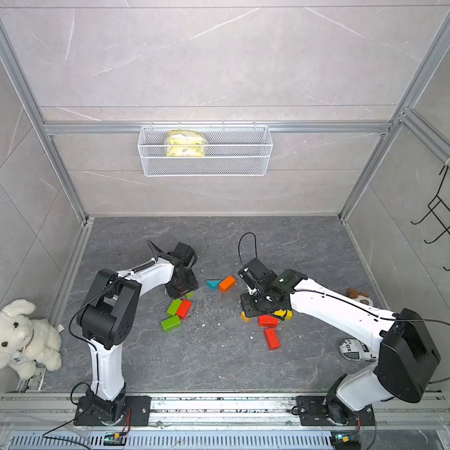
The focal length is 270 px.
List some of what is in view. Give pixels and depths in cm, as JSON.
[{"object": "orange block", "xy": [228, 283], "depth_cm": 98.1}, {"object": "aluminium mounting rail", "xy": [13, 411], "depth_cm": 76.4}, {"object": "yellow bag in basket", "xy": [181, 143], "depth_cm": 89.2}, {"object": "green block", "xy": [168, 324], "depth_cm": 88.8}, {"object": "white plush dog toy", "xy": [10, 338], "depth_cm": 71.0}, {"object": "red block vertical", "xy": [272, 340], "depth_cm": 86.8}]
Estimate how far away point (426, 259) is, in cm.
84.8
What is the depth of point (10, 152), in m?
0.81
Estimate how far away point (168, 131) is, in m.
0.93
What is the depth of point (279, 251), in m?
1.11
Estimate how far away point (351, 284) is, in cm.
101.5
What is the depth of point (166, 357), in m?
0.85
